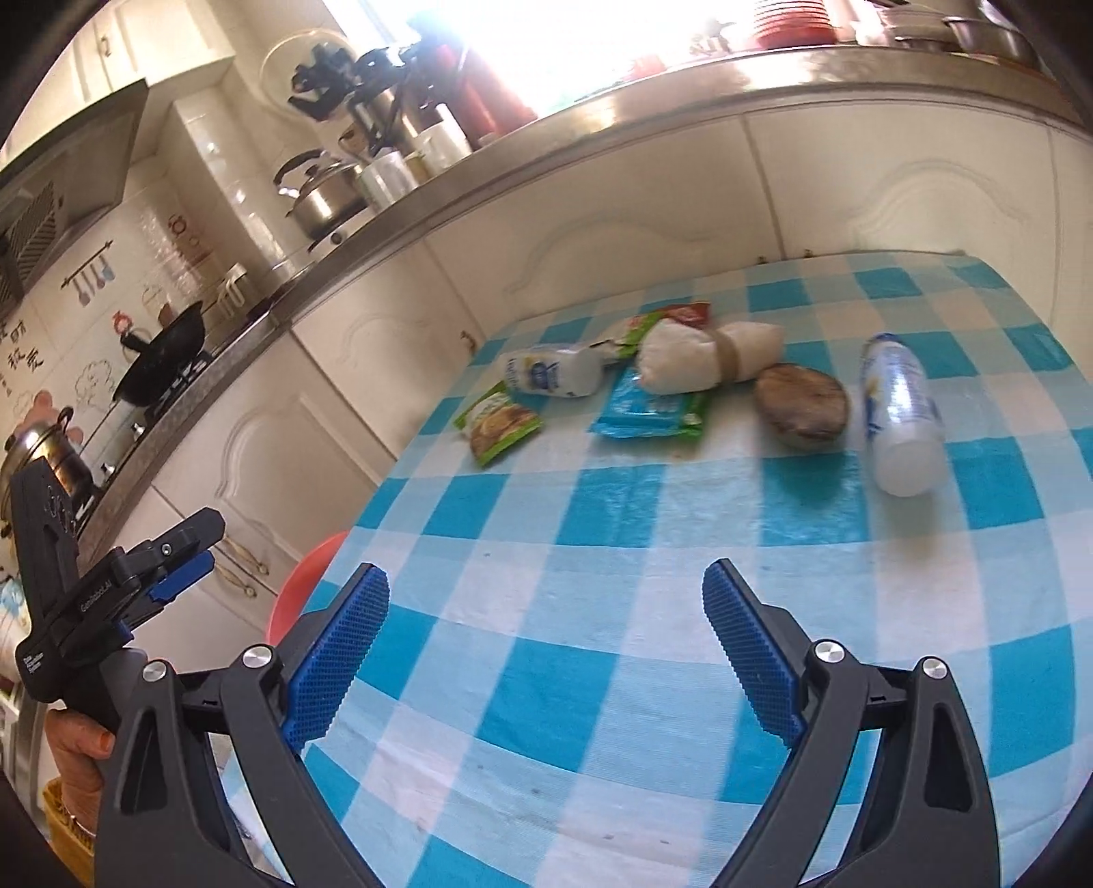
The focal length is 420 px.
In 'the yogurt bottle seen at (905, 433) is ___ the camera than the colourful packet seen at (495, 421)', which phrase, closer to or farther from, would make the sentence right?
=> closer to
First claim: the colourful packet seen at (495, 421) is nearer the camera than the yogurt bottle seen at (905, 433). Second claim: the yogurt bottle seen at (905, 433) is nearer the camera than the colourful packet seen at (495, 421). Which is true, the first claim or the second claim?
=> the second claim
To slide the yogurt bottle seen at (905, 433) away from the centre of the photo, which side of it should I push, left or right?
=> left
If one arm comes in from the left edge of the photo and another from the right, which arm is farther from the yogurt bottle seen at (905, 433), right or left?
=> left
